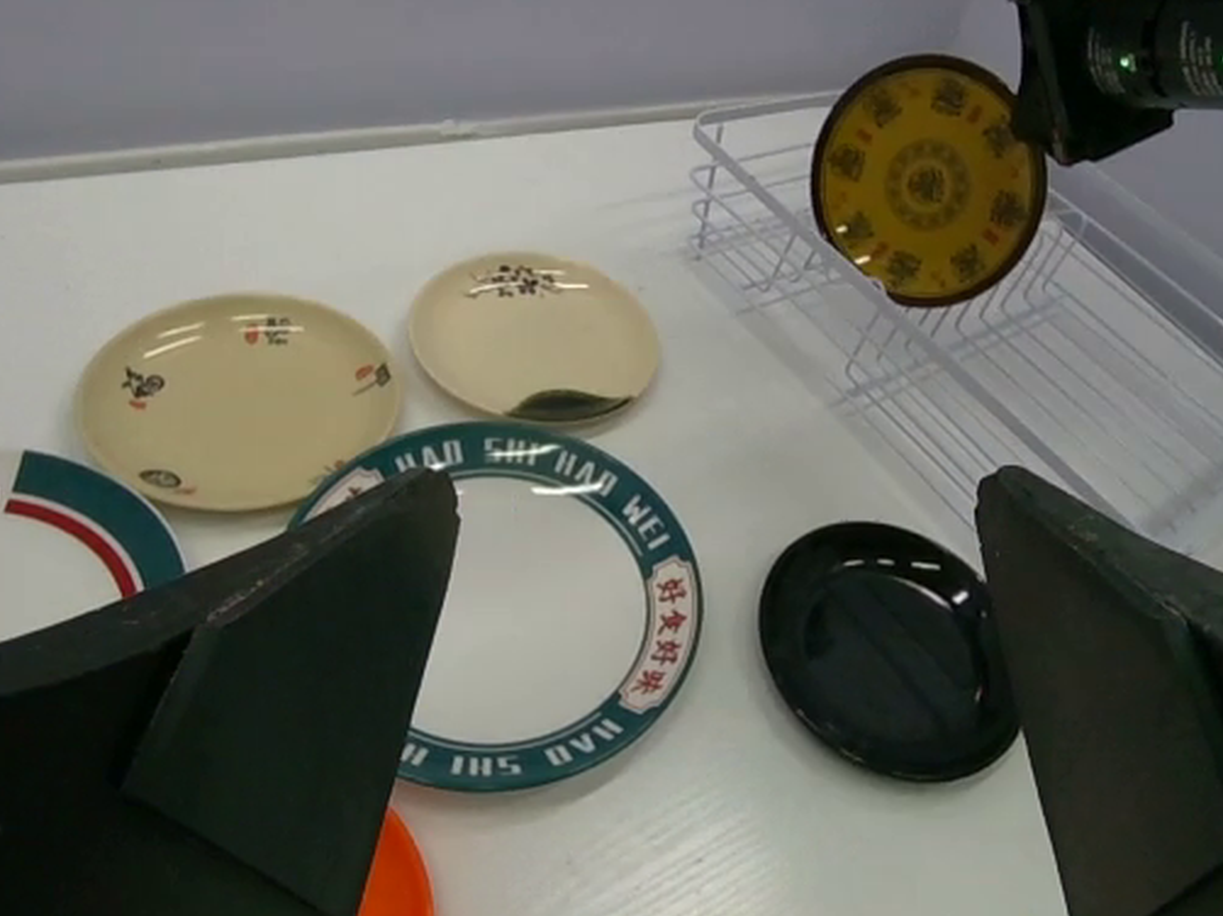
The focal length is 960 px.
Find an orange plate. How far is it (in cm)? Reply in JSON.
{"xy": [395, 907], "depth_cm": 35.0}
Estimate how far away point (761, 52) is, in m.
0.89
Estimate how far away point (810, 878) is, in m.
0.41
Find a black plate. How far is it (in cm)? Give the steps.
Position in the image: (878, 624)
Edge pixels: (854, 525), (911, 777)
Size in pixels = √((911 − 854)² + (777 − 525)²) = 258 px
Physical size ≈ 14.0 cm
Distance from the camera = focal length × physical size ÷ size in pixels = 960 × 14.0 ÷ 258 = 52.1 cm
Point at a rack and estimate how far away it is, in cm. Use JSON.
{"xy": [1131, 371], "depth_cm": 76.3}
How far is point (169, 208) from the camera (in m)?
0.58
